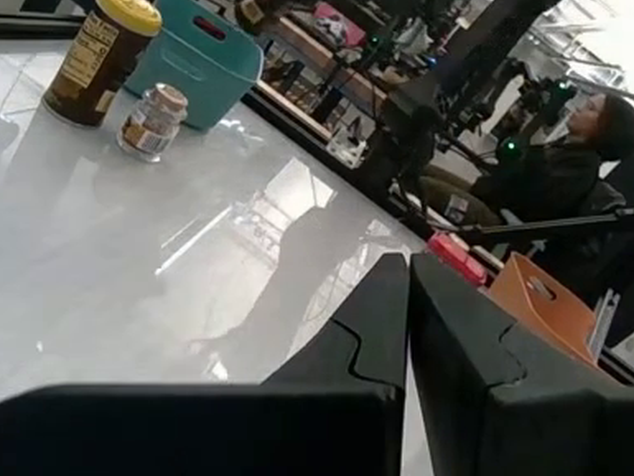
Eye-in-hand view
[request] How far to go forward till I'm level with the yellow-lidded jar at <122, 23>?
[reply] 32.5 centimeters.
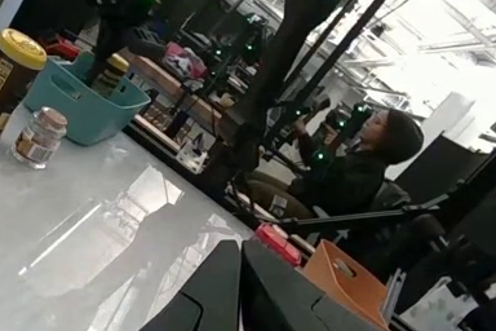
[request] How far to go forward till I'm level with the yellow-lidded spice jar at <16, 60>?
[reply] 32.3 centimeters.
